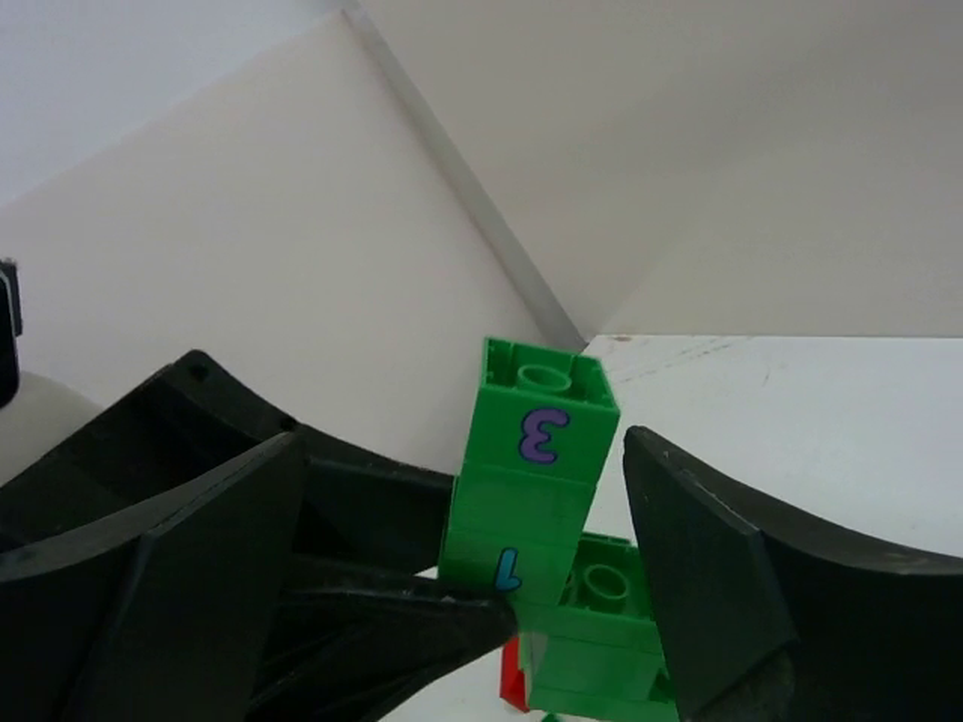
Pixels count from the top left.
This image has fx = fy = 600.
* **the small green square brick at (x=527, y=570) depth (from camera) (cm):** 14.4
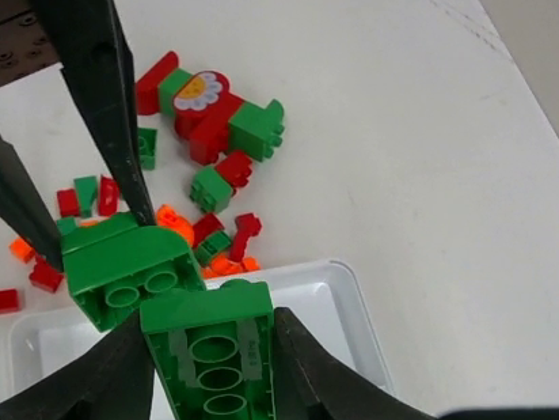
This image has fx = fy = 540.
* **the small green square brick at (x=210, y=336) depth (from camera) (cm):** 13.5
